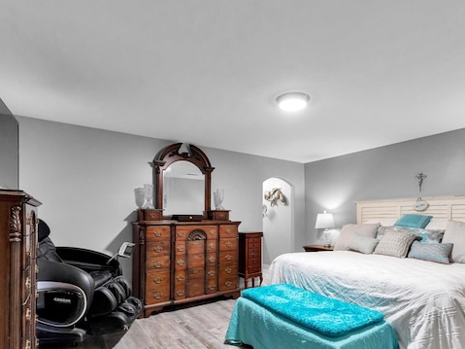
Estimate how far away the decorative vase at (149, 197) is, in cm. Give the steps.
Endpoints: (148, 183), (149, 208)
Physical size ≈ 33.9 cm
Apparent size = sqrt((149 - 148)^2 + (208 - 183)^2) = 25 px
Focal length ≈ 280 px
Depth = focal length * physical size / apparent size = 280 * 33.9 / 25 = 379.7 cm
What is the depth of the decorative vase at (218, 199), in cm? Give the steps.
Endpoints: (218, 188), (218, 209)
Physical size ≈ 32.5 cm
Apparent size = 209 - 188 = 21 px
Depth = focal length * physical size / apparent size = 280 * 32.5 / 21 = 433.3 cm
